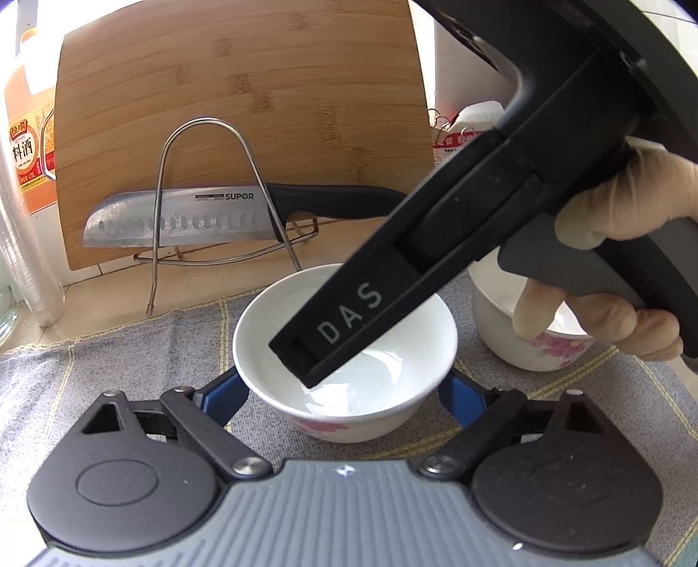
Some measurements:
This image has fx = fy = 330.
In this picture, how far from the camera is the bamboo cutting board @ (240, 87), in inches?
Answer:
8.7
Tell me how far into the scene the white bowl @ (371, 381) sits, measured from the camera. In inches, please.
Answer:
7.0
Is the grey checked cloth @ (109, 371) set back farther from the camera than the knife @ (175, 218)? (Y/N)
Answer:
N
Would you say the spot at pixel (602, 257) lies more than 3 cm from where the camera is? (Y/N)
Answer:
Y
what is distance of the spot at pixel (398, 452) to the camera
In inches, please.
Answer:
6.1
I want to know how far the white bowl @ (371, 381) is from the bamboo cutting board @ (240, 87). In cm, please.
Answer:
24.6
